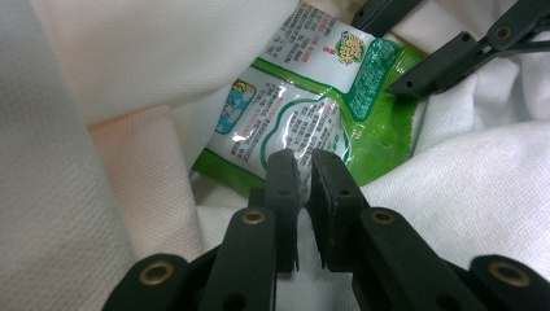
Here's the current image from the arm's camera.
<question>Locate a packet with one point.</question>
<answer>(305, 103)</answer>
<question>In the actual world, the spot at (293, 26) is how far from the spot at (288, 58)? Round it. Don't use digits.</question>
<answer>two centimetres</answer>
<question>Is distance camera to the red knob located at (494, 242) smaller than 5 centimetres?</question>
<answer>can't see any red knob</answer>
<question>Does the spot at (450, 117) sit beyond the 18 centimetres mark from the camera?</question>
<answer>nope</answer>
